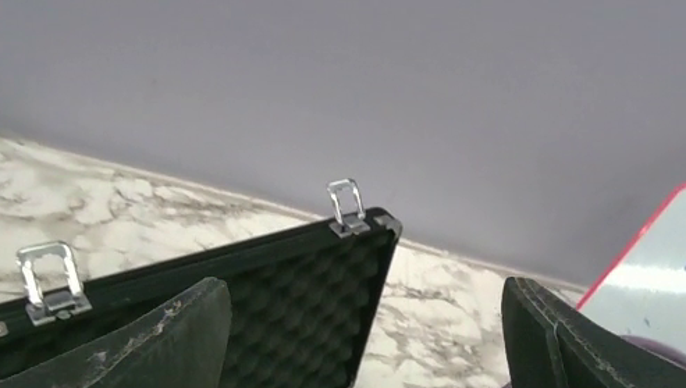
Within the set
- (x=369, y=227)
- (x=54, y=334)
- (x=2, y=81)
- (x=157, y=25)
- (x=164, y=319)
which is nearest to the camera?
(x=164, y=319)

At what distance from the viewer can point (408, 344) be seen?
0.688 meters

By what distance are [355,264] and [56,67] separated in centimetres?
42.6

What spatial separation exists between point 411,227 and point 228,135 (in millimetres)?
266

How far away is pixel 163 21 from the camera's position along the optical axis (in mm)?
645

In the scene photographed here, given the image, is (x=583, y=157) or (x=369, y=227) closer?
(x=369, y=227)

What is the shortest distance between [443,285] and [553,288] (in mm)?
187

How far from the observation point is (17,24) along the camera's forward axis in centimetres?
65.7

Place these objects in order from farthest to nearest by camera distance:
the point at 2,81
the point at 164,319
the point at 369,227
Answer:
the point at 2,81 → the point at 369,227 → the point at 164,319

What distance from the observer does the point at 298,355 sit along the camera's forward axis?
1.648 feet

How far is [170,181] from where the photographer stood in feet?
2.499

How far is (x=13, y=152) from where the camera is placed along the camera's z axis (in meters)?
0.718

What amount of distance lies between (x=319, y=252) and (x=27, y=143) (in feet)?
1.521

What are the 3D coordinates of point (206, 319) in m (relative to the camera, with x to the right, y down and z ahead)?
(-0.028, 0.027, 0.129)

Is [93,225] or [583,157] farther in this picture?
[583,157]

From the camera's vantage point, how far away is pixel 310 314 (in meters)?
0.484

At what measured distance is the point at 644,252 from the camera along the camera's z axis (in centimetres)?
68.1

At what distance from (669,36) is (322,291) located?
0.462 m

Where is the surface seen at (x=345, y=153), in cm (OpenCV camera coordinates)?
(0.5, -4.8, 74.0)

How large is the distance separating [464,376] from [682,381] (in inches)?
24.96

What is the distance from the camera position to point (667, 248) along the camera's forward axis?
0.673 m

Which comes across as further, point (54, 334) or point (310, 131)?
point (310, 131)

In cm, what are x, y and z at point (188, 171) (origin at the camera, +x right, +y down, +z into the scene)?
(-19.0, -2.7, 77.0)
